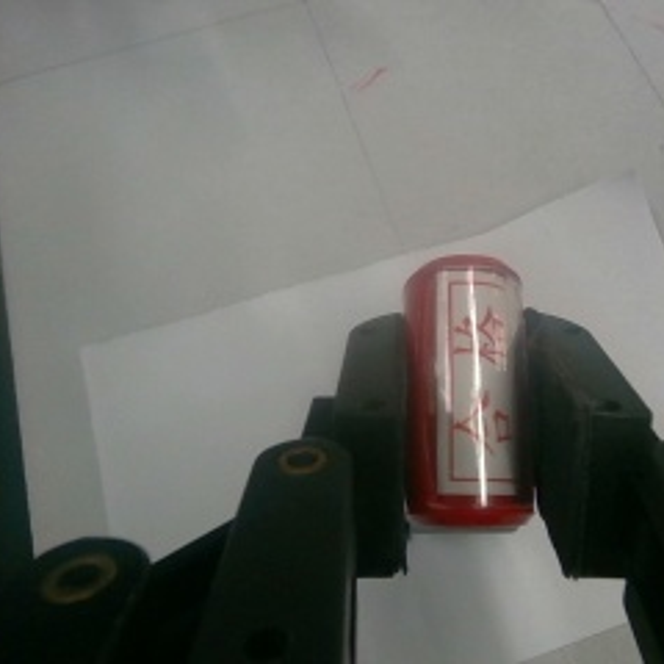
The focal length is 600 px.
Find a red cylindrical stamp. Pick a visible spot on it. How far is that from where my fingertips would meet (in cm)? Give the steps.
Where the fingertips would meet: pixel (458, 366), depth ~ 11.2 cm
Red cylindrical stamp: pixel (471, 491), depth ~ 8.4 cm
Ahead = object depth - fingertip depth = 8.4 - 11.2 = -2.8 cm
Right of the fingertips ~ 0.0 cm
Down from the fingertips ~ 1.6 cm
Total distance = sqrt(ahead**2 + right**2 + down**2) = sqrt((-2.8)**2 + 0.0**2 + 1.6**2) = 3.2 cm
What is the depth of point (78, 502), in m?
0.144
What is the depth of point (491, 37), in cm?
19.4
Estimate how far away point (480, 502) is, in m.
0.084
